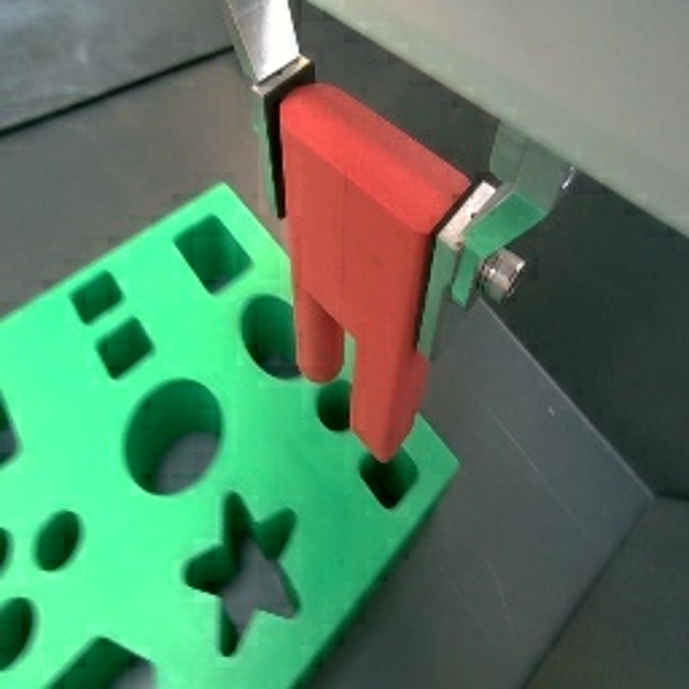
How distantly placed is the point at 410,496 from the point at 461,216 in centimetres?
14.4

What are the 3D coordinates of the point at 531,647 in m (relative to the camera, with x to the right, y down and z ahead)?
(0.113, 0.132, 0.241)

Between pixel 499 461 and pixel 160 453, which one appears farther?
pixel 499 461

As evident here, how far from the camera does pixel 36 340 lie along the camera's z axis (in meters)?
0.25

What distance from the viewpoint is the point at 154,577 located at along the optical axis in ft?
0.65

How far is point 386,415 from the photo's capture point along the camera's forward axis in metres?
0.16

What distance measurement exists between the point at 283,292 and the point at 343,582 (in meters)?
0.14

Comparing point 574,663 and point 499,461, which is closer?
point 574,663

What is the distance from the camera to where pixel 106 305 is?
293 millimetres

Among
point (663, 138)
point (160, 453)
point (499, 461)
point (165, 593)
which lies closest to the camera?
point (663, 138)

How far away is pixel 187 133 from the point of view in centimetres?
43.6

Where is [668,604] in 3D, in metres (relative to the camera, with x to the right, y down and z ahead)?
(0.178, 0.105, 0.223)

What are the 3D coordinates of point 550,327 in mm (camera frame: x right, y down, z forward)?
(161, -10, 315)

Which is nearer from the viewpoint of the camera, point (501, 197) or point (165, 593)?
point (501, 197)

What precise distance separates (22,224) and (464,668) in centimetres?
42.9

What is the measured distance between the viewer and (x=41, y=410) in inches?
9.18

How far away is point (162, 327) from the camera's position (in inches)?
10.38

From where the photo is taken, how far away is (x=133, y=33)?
1.516 feet

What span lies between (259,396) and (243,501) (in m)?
0.05

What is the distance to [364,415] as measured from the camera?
0.17 m

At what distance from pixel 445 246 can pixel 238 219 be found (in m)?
0.23

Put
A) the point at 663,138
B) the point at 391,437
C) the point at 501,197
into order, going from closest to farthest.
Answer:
the point at 663,138 → the point at 501,197 → the point at 391,437

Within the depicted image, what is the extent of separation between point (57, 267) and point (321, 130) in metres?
0.32
